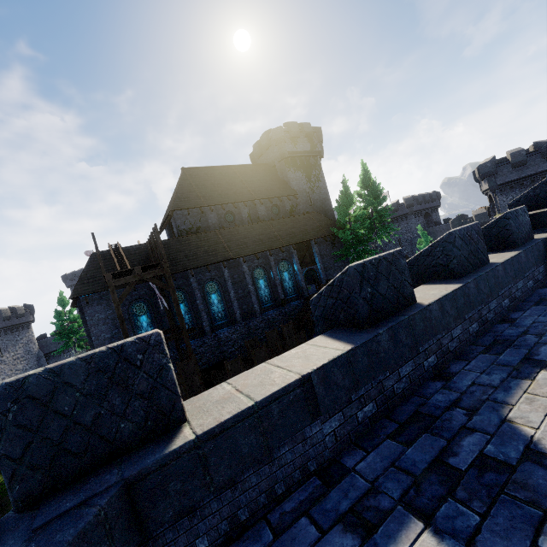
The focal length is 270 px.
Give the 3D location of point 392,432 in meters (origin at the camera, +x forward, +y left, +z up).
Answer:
(3.34, -1.46, -1.95)

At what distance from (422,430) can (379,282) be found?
6.63 ft

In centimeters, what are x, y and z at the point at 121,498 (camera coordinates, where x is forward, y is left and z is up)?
(209, 116, -172)

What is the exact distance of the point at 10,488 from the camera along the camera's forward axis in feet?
6.89

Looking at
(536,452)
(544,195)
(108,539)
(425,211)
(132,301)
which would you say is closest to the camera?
(108,539)

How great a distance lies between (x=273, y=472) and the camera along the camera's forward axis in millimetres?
2834

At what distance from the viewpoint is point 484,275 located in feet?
17.9

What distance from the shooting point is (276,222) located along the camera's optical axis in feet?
99.2

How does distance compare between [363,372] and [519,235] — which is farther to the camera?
[519,235]

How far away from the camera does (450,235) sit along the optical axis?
558cm

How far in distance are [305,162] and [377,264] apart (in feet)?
112

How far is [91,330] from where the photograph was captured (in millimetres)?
19672

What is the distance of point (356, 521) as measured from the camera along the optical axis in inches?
94.4

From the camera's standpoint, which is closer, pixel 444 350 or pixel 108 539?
pixel 108 539

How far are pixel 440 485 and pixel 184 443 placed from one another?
237 cm

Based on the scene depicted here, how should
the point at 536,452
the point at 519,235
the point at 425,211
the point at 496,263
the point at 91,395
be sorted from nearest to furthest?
the point at 91,395 < the point at 536,452 < the point at 496,263 < the point at 519,235 < the point at 425,211

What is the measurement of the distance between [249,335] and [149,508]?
76.3 feet

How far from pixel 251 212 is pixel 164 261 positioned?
16605 millimetres

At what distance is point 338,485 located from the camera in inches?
110

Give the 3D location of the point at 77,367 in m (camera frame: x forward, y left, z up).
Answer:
(2.38, 1.70, -0.81)

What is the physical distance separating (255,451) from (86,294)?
69.1ft

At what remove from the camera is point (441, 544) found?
203 centimetres

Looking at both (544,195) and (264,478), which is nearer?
(264,478)
